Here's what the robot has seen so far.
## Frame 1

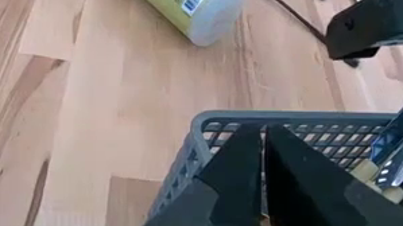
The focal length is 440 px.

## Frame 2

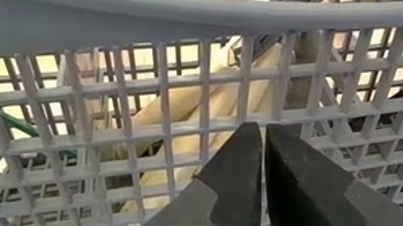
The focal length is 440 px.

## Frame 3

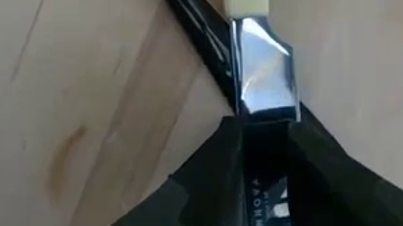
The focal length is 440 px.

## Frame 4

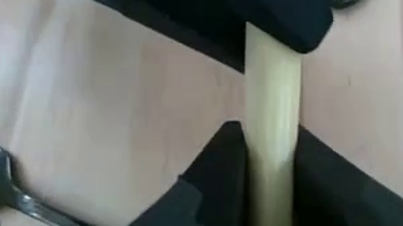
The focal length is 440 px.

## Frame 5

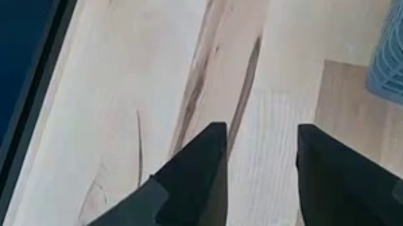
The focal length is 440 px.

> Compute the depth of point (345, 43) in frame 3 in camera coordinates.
0.098 m
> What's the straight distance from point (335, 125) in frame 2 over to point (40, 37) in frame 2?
0.095 m
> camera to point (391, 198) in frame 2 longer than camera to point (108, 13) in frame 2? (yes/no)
yes
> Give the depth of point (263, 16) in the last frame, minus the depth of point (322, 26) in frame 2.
0.193 m
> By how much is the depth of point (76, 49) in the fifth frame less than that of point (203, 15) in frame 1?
0.081 m
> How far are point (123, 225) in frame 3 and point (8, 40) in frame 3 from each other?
0.045 m
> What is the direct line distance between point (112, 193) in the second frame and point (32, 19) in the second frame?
0.072 m
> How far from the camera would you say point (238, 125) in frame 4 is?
0.104 m
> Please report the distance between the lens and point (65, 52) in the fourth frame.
0.176 m
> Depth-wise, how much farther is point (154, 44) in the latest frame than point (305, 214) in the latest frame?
0.206 m
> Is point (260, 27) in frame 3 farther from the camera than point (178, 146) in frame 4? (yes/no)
no
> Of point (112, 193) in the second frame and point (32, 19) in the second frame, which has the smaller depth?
point (32, 19) in the second frame
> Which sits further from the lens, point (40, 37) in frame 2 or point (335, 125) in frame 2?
point (335, 125) in frame 2
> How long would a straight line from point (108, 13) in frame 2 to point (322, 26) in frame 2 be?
0.050 m
